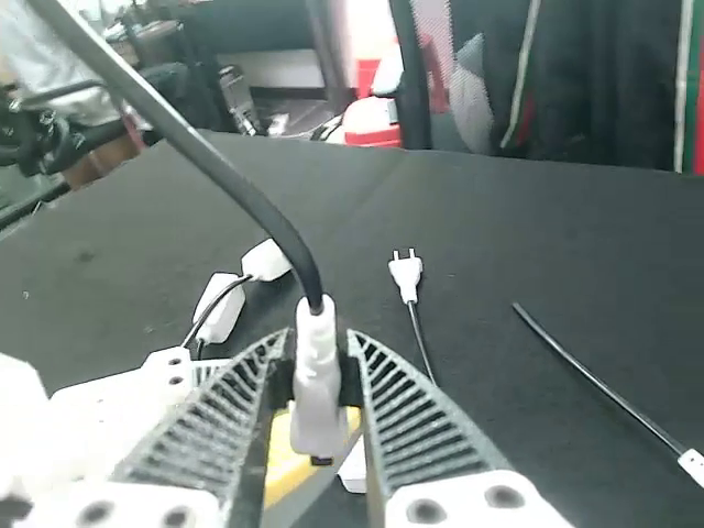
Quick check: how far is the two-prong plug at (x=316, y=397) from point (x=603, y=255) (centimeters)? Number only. 28.6
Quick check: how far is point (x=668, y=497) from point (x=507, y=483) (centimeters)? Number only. 19.9
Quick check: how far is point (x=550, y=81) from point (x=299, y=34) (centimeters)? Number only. 136.9
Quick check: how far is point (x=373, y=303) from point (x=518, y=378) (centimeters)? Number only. 11.5
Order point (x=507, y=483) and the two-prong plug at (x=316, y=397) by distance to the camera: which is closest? point (x=507, y=483)
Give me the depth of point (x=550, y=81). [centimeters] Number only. 53.5
